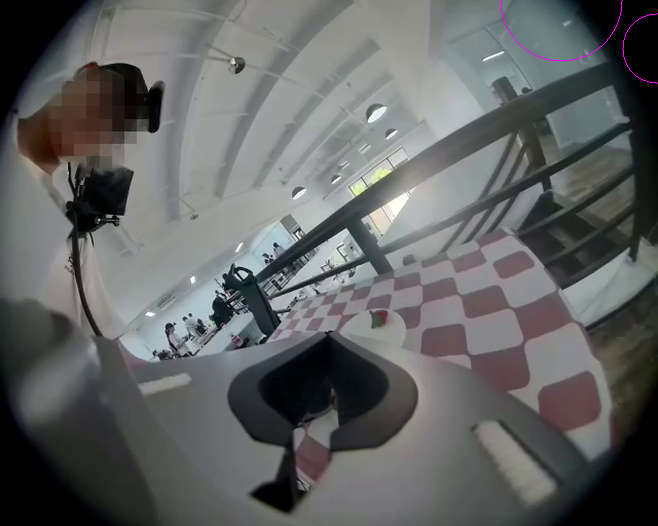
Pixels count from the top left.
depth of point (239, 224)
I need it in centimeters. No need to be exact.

Approximately 475 centimeters.

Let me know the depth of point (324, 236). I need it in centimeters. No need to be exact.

Looks like 73 centimeters.

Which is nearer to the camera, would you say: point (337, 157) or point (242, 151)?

Going with point (242, 151).

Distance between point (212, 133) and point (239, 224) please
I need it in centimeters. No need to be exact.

The distance is about 293 centimeters.

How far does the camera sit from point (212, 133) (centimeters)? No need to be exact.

233 centimeters or so.

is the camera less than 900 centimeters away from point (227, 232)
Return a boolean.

true

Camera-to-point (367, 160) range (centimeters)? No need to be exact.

611 centimeters, roughly.

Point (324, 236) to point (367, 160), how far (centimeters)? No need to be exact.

I get 708 centimeters.

